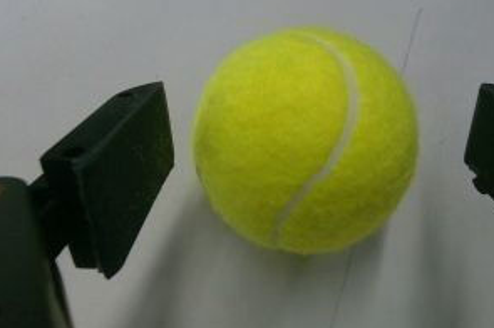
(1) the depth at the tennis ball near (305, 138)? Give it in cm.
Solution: 8.1 cm.
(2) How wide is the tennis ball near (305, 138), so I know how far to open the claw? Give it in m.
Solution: Roughly 0.060 m.
